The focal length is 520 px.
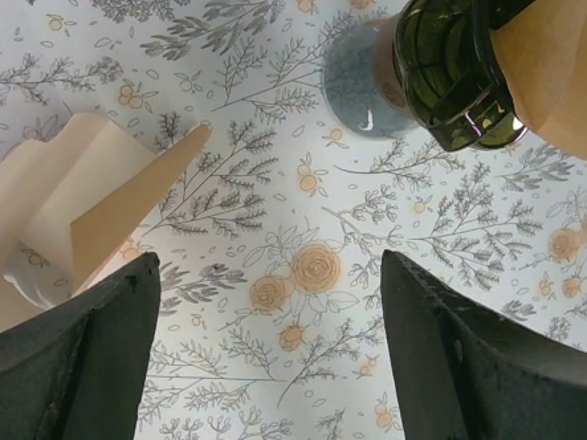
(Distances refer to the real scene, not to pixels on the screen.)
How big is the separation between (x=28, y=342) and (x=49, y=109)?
299 millimetres

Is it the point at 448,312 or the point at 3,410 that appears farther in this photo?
the point at 448,312

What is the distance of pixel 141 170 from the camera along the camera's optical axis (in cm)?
35.7

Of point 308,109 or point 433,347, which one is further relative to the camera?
point 308,109

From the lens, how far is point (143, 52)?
0.351m

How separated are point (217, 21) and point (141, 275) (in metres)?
0.281

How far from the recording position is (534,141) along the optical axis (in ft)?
1.432

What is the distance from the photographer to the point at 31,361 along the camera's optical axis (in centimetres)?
7.4

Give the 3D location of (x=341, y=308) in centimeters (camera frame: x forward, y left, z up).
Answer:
(40.8, -3.7, -6.8)

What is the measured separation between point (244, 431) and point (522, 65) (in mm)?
327

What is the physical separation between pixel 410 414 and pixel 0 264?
30.8 centimetres

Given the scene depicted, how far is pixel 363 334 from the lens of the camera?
0.415 m

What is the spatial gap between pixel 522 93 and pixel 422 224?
0.808ft

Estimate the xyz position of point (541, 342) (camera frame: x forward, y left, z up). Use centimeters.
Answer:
(8.7, -4.1, -2.0)

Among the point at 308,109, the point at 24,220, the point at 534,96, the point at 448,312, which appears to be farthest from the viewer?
the point at 308,109

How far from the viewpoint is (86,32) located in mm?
341

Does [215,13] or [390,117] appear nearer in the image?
[215,13]

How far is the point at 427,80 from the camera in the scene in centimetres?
24.6

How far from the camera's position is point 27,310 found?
33.0 centimetres

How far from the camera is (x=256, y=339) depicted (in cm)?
39.3

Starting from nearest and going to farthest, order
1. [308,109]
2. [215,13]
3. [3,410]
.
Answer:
[3,410] → [215,13] → [308,109]

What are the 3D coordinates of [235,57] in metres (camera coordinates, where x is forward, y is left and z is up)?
(0.368, 0.042, 0.117)

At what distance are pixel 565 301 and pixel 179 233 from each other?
1.100 feet
